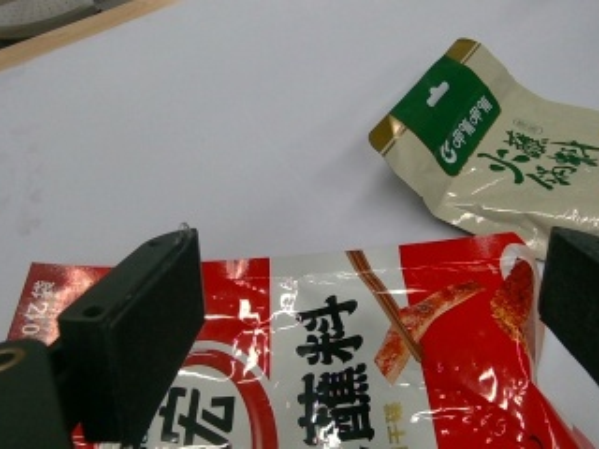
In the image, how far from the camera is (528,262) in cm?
16.2

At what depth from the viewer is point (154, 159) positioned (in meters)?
0.255

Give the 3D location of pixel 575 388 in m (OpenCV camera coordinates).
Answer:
(0.105, 0.063, 0.147)

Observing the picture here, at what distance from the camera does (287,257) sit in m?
0.186

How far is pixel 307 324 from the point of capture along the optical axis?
168 millimetres

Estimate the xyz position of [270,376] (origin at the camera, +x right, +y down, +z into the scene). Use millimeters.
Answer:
(-11, 59, 158)

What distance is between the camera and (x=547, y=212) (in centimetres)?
17.9

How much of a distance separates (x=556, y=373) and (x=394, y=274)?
0.241ft

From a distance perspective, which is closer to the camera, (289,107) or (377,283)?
(377,283)

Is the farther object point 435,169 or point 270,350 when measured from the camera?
point 435,169

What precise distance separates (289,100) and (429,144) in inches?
4.33

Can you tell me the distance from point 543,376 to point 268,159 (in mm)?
176

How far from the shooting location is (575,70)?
0.261m

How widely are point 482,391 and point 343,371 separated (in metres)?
0.049

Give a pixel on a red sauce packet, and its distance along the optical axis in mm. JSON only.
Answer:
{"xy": [352, 356], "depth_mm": 155}

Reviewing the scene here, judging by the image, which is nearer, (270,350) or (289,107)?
(270,350)

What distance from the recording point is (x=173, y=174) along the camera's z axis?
0.245 m

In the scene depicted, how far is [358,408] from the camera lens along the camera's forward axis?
0.144m
